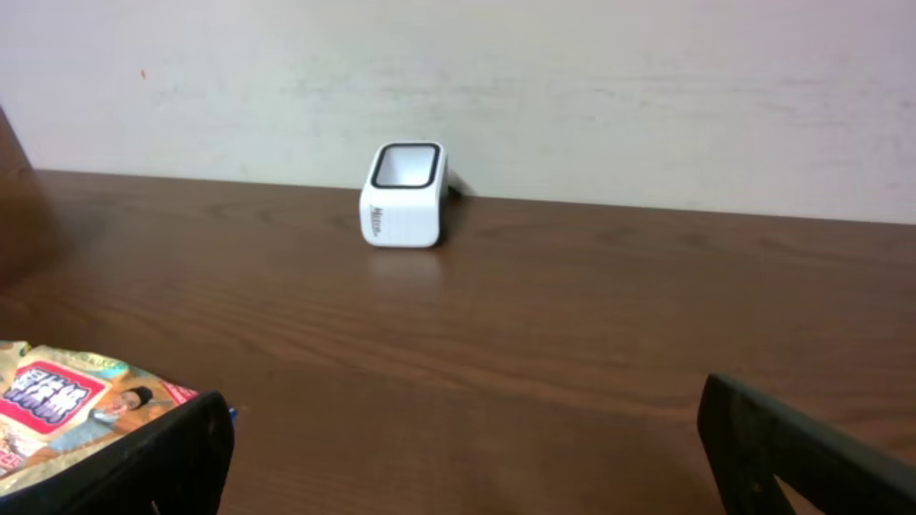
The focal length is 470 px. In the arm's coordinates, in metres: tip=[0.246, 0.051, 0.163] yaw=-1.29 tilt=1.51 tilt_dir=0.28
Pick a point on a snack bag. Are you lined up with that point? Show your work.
Snack bag: at (78, 399)
Where the gripper would land if lowered vertically: below the picture
Offset right in the picture ~ -0.249 m
Offset up in the picture ~ 0.148 m
Picture right, in the arm's axes = (cos(yaw), sin(yaw)) = (cos(-1.29), sin(-1.29)) = (0.277, -0.961)
Picture up, in the arm's axes = (-sin(yaw), cos(yaw)) = (0.961, 0.277)
Move = offset right * picture right + offset up * picture up = -0.249 * (0.277, -0.961) + 0.148 * (0.961, 0.277) = (0.073, 0.280) m
Target = tip + move = (0.246, 0.051) + (0.073, 0.280) = (0.319, 0.331) m
Length of the move = sqrt(0.073**2 + 0.280**2) = 0.289 m
Lined up (within 0.02 m)? 0.289 >= 0.02, so no
